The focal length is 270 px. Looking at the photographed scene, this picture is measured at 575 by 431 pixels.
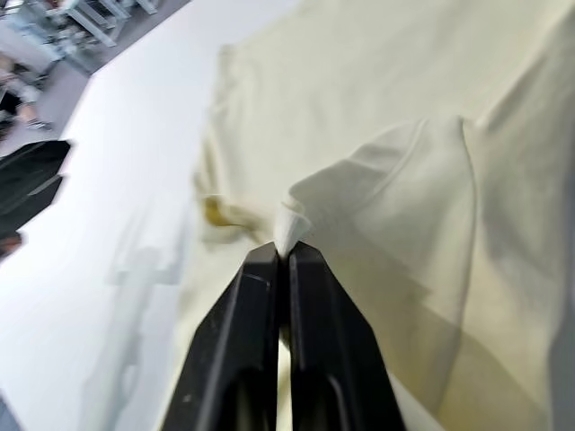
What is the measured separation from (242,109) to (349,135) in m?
0.142

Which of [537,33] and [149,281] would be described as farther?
[149,281]

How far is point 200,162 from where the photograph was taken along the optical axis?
28.8 centimetres

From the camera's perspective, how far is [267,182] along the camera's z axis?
23.5cm

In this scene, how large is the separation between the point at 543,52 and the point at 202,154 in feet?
0.903

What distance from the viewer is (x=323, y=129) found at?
22.2 centimetres

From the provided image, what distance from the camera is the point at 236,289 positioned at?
66mm

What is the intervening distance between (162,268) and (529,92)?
29.8 cm

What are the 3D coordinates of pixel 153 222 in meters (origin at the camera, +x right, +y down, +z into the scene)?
(-0.147, -0.009, 0.301)

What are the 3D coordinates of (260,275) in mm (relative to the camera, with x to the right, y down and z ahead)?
(-7, 12, 70)

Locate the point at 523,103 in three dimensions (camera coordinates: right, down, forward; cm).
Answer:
(13.0, -7.0, 14.8)

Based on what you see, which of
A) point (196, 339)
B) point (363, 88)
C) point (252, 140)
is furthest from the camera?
point (252, 140)

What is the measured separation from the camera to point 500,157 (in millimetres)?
143

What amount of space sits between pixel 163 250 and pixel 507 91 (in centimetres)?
29.0

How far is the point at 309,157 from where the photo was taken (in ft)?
0.714

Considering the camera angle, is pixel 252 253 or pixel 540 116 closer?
pixel 252 253

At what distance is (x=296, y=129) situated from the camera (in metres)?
0.241

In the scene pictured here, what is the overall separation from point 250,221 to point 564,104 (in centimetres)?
20.5

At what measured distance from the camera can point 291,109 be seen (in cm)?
25.4

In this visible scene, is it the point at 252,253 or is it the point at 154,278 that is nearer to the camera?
the point at 252,253

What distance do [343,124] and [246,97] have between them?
5.29 inches

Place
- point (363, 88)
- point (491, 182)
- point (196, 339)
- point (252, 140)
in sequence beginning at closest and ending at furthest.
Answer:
point (196, 339) < point (491, 182) < point (363, 88) < point (252, 140)

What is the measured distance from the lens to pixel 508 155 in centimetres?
14.1
